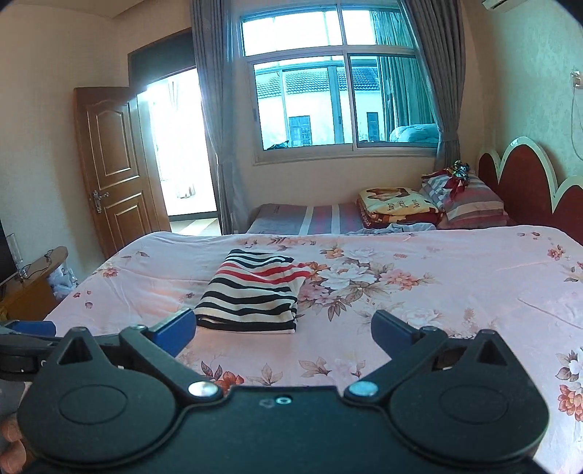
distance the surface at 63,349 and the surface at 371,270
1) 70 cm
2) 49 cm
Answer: 1
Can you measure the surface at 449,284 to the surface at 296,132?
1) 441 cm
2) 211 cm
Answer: 2
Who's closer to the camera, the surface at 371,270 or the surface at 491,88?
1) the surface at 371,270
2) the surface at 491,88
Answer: 1
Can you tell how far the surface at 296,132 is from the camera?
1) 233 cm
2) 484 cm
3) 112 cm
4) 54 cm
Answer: 1
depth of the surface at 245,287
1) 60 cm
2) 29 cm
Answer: 1
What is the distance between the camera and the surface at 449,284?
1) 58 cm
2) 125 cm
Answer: 1
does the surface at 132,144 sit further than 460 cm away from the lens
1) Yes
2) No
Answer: 2
